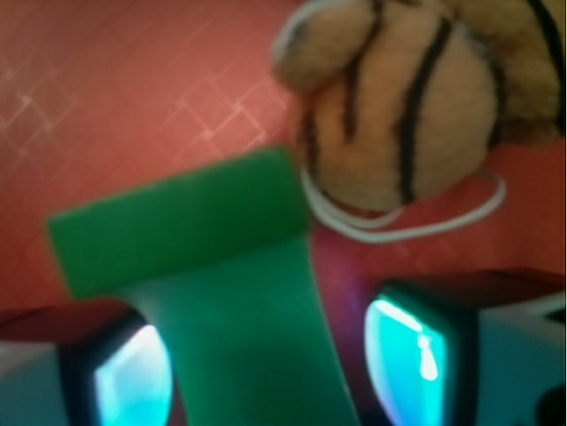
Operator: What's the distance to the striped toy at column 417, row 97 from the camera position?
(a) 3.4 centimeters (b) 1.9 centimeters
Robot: a
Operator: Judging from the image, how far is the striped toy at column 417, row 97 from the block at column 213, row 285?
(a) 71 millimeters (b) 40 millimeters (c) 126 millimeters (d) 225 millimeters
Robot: b
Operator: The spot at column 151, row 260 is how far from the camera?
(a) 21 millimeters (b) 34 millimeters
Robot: b
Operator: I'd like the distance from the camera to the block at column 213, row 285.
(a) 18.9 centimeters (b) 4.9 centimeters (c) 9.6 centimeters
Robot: b
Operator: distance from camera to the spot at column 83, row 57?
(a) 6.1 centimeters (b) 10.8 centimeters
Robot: a
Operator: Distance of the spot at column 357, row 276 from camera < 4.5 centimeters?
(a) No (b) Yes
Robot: a
